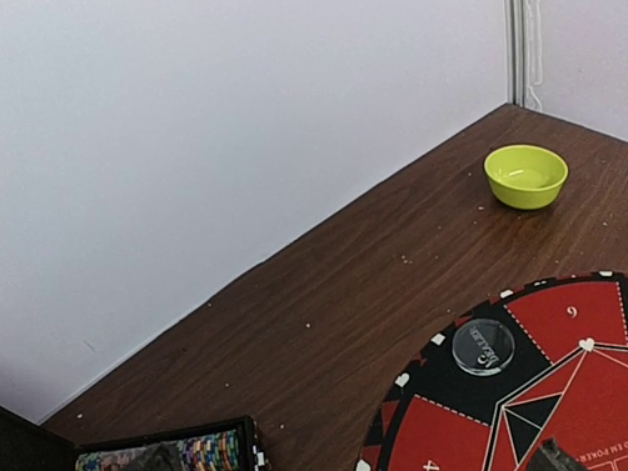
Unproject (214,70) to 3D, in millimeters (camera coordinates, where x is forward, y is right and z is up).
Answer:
(442, -113, 185)

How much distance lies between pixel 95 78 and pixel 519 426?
0.517 metres

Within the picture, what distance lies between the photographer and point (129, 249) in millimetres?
459

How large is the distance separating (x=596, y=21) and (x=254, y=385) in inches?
30.93

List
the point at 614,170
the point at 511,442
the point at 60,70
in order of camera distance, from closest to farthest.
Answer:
1. the point at 511,442
2. the point at 60,70
3. the point at 614,170

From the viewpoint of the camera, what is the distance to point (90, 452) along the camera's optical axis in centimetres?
33.9

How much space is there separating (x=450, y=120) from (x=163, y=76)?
1.621 feet

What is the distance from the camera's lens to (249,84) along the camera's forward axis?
47.3 centimetres

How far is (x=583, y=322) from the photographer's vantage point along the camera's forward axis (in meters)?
0.362

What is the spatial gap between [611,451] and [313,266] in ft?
1.300

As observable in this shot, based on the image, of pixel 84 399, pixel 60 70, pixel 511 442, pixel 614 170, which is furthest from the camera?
pixel 614 170

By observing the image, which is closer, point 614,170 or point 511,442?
point 511,442

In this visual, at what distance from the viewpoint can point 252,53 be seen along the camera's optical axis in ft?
1.503

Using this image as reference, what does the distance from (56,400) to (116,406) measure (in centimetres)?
11.1

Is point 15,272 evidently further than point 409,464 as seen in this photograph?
Yes

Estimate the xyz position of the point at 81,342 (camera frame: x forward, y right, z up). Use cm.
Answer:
(45.9, -29.0, -12.8)

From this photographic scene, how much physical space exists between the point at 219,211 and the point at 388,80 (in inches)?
12.11

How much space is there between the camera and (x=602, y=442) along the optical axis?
0.267m

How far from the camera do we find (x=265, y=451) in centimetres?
35.3

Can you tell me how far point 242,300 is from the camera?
520 millimetres

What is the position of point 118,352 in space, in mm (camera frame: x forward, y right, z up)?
(493, -256, -148)

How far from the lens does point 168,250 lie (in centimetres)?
49.0
